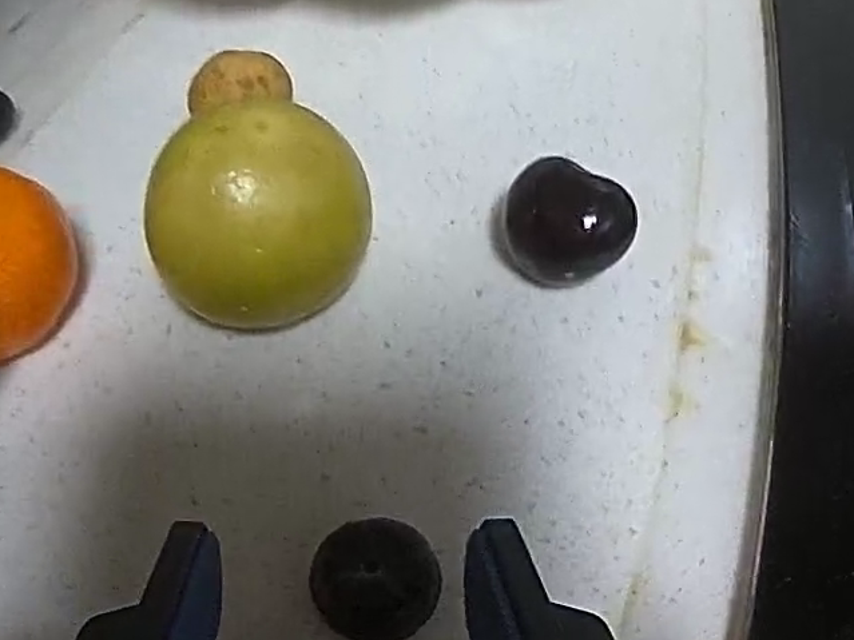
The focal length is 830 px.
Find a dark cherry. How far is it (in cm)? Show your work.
Pixel: (571, 219)
Endpoints: (502, 197), (625, 255)
Size in pixels = sqrt((625 - 502)^2 + (255 - 197)^2) = 136 px
Real size: about 2.9 cm
Distance from the camera = focal length * real size / size in pixels = 830 * 2.9 / 136 = 17.7 cm
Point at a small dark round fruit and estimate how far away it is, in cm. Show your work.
Pixel: (376, 580)
Endpoints: (309, 582), (441, 582)
Size in pixels = 441 - 309 = 132 px
Real size: about 2.3 cm
Distance from the camera = focal length * real size / size in pixels = 830 * 2.3 / 132 = 14.5 cm
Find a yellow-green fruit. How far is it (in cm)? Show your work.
Pixel: (257, 217)
Endpoints: (257, 99), (257, 328)
Size in pixels = 328 - 99 = 229 px
Real size: about 4.6 cm
Distance from the camera = focal length * real size / size in pixels = 830 * 4.6 / 229 = 16.7 cm
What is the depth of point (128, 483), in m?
0.161
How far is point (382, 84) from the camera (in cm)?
22.9
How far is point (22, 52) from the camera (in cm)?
26.2
